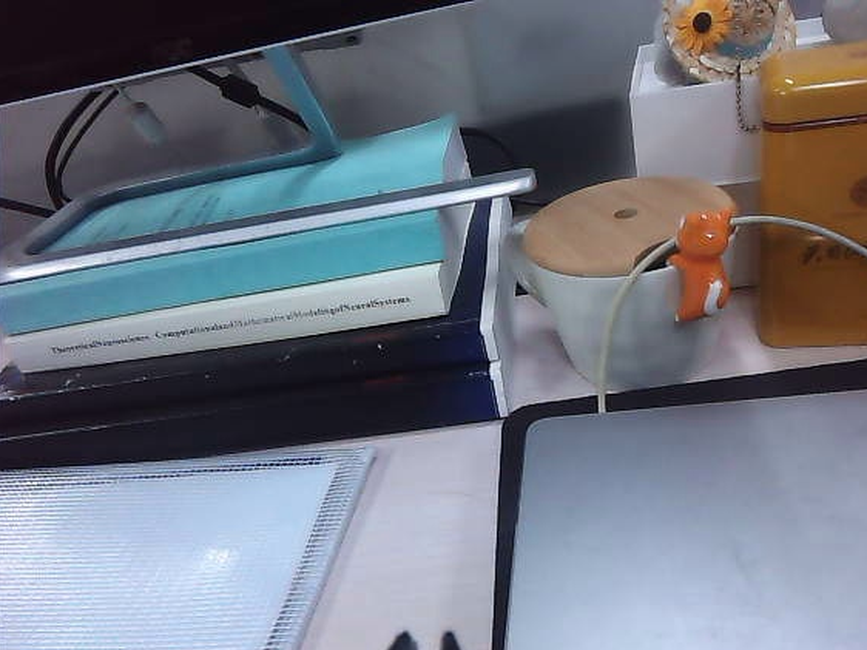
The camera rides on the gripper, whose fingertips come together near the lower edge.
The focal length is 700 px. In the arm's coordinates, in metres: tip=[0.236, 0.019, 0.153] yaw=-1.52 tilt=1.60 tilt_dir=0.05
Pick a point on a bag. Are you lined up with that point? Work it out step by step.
Bag: at (151, 604)
Spot straight below the gripper: below the image
Gap right in the image ≈ -0.169 m
Gap up in the image ≈ 0.141 m
Image right, in the arm's axes = (cos(yaw), sin(yaw)) = (cos(-1.52), sin(-1.52)) = (0.051, -0.999)
Image up, in the arm's axes = (-sin(yaw), cos(yaw)) = (0.999, 0.051)
Move = gap right · image right + gap up · image up = -0.169 · (0.051, -0.999) + 0.141 · (0.999, 0.051) = (0.132, 0.176) m
New position = tip + move = (0.236, 0.019) + (0.132, 0.176) = (0.368, 0.195) m
Length of the move = √(0.132² + 0.176²) = 0.220 m
Lined up (within 0.02 m)? 0.220 ≥ 0.02, so no
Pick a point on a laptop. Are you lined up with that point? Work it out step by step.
Laptop: at (752, 558)
Spot straight below the gripper: below the image
Gap right in the image ≈ 0.070 m
Gap up in the image ≈ 0.110 m
Image right, in the arm's axes = (cos(yaw), sin(yaw)) = (cos(-1.52), sin(-1.52)) = (0.051, -0.999)
Image up, in the arm's axes = (-sin(yaw), cos(yaw)) = (0.999, 0.051)
Move = gap right · image right + gap up · image up = 0.070 · (0.051, -0.999) + 0.110 · (0.999, 0.051) = (0.113, -0.064) m
New position = tip + move = (0.236, 0.019) + (0.113, -0.064) = (0.349, -0.045) m
Length of the move = √(0.113² + (-0.064)²) = 0.130 m
Lined up (within 0.02 m)? 0.130 ≥ 0.02, so no
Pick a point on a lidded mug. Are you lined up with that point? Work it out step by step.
Lidded mug: at (616, 277)
Spot straight below the gripper: below the image
Gap right in the image ≈ 0.047 m
Gap up in the image ≈ 0.232 m
Image right, in the arm's axes = (cos(yaw), sin(yaw)) = (cos(-1.52), sin(-1.52)) = (0.051, -0.999)
Image up, in the arm's axes = (-sin(yaw), cos(yaw)) = (0.999, 0.051)
Move = gap right · image right + gap up · image up = 0.047 · (0.051, -0.999) + 0.232 · (0.999, 0.051) = (0.234, -0.035) m
New position = tip + move = (0.236, 0.019) + (0.234, -0.035) = (0.470, -0.016) m
Length of the move = √(0.234² + (-0.035)²) = 0.237 m
Lined up (within 0.02 m)? 0.237 ≥ 0.02, so no
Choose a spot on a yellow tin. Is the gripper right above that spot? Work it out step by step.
Yellow tin: at (860, 186)
Spot straight below the gripper: below the image
Gap right in the image ≈ 0.159 m
Gap up in the image ≈ 0.254 m
Image right, in the arm's axes = (cos(yaw), sin(yaw)) = (cos(-1.52), sin(-1.52)) = (0.051, -0.999)
Image up, in the arm's axes = (-sin(yaw), cos(yaw)) = (0.999, 0.051)
Move = gap right · image right + gap up · image up = 0.159 · (0.051, -0.999) + 0.254 · (0.999, 0.051) = (0.262, -0.146) m
New position = tip + move = (0.236, 0.019) + (0.262, -0.146) = (0.498, -0.127) m
Length of the move = √(0.262² + (-0.146)²) = 0.300 m
Lined up (within 0.02 m)? 0.300 ≥ 0.02, so no
